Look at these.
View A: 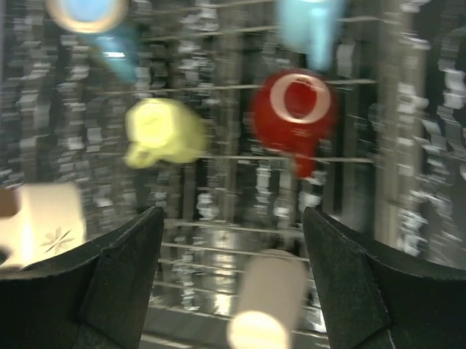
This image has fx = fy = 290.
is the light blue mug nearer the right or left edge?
Right.
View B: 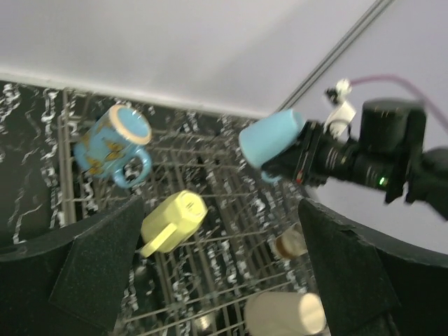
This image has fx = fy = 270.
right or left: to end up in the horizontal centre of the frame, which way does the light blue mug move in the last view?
Right.
